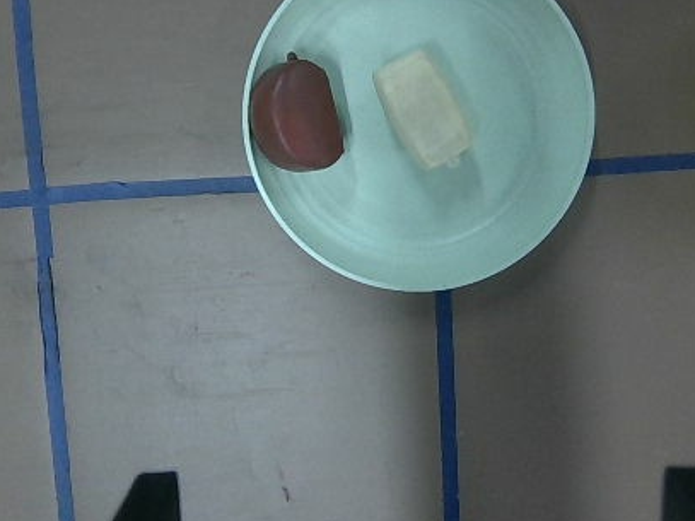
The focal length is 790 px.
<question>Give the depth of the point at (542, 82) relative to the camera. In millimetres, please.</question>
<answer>Close to 455 millimetres.</answer>
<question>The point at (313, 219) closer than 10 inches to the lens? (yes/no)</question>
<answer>no</answer>
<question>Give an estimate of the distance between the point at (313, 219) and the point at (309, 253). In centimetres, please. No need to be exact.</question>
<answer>I get 2 centimetres.</answer>
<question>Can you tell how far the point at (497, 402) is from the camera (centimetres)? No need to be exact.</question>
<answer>About 50 centimetres.</answer>
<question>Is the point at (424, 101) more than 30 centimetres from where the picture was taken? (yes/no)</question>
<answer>yes</answer>
